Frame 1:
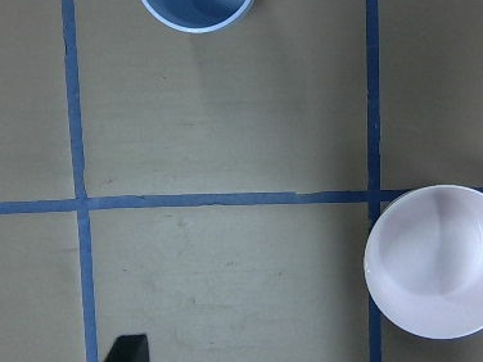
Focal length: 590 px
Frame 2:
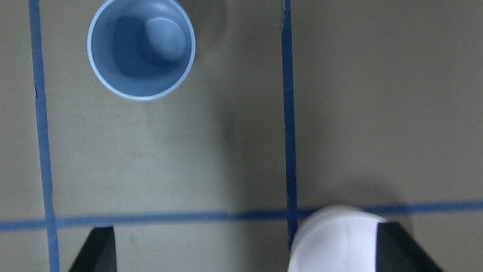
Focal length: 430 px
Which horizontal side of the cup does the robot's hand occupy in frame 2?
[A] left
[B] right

B

